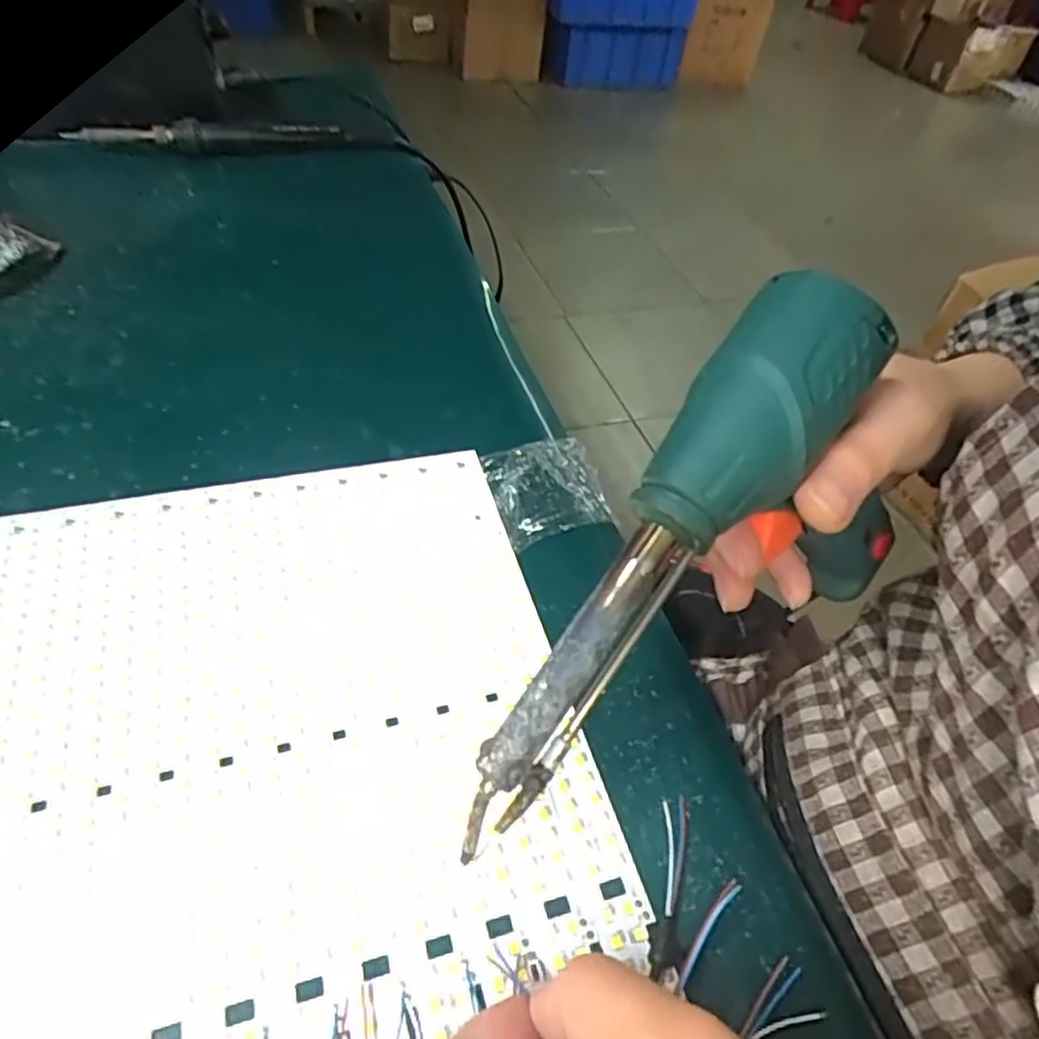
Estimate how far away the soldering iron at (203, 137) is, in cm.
51.1
